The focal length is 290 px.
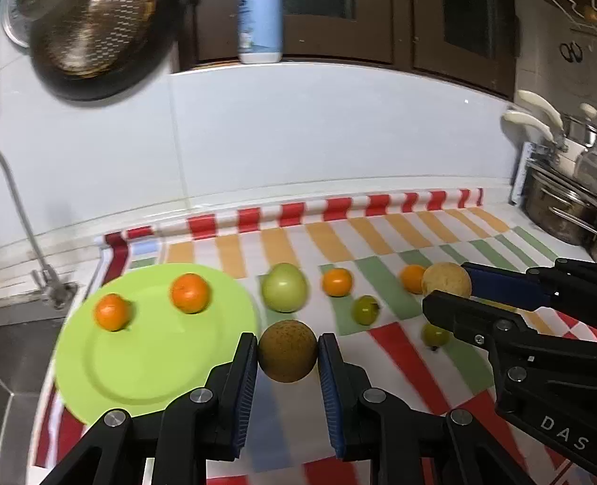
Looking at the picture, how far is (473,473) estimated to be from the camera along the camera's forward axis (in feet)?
0.14

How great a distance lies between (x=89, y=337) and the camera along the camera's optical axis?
0.774ft

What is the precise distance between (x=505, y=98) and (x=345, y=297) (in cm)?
67.5

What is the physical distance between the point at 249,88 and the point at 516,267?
0.47 metres

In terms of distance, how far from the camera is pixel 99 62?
0.774ft

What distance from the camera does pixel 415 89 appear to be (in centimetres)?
41.0

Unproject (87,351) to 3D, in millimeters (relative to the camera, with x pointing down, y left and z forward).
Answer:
(106, 215, 222)

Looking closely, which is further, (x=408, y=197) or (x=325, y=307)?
(x=408, y=197)

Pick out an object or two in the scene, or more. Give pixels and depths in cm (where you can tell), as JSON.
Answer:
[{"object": "pump bottle", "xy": [260, 13]}, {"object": "green plate", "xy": [149, 372], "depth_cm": 21.8}, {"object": "brown round fruit", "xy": [288, 351], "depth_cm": 10.7}]

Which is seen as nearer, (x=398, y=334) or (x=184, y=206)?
(x=398, y=334)

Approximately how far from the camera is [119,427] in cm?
5.4

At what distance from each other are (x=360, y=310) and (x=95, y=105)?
0.42 m

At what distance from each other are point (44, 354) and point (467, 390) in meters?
0.47

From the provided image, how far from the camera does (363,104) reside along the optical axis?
0.41 metres

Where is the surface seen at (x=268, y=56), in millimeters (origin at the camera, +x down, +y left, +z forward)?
(-262, 39, 345)

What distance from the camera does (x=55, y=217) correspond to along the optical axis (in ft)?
1.13

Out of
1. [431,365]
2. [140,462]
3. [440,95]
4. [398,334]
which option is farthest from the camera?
[440,95]

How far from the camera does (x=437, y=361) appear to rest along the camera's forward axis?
0.770ft
